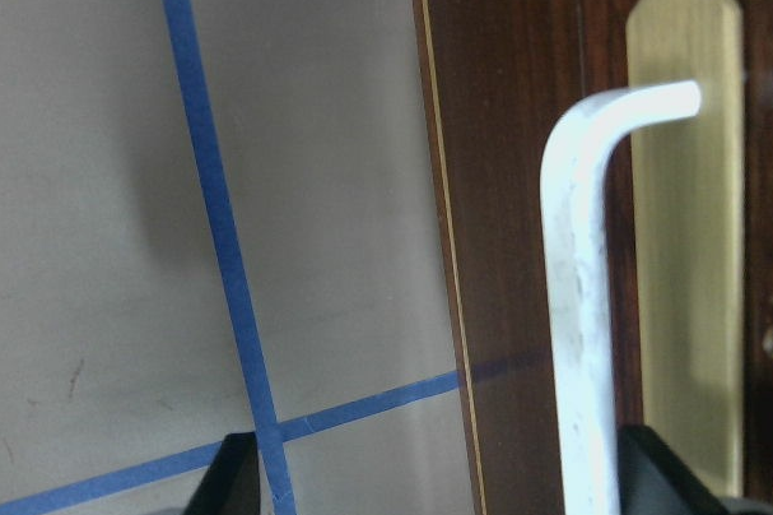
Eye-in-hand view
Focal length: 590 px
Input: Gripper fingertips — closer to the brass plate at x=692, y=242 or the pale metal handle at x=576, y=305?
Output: the pale metal handle
